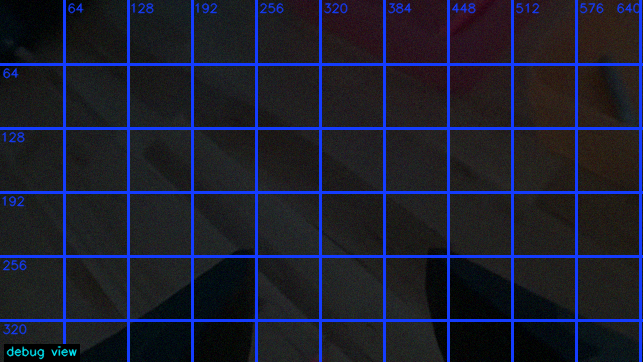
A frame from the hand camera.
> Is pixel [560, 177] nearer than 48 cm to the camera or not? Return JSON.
{"estimate": true}
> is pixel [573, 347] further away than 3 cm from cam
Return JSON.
{"estimate": true}
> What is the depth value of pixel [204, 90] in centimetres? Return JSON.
{"estimate_cm": 37.5}
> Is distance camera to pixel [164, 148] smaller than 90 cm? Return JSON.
{"estimate": true}
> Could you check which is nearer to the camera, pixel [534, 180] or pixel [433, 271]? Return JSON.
{"estimate": "pixel [433, 271]"}
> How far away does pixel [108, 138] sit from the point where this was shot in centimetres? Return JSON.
{"estimate_cm": 38.6}
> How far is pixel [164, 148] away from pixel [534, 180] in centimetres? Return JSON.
{"estimate_cm": 26.3}
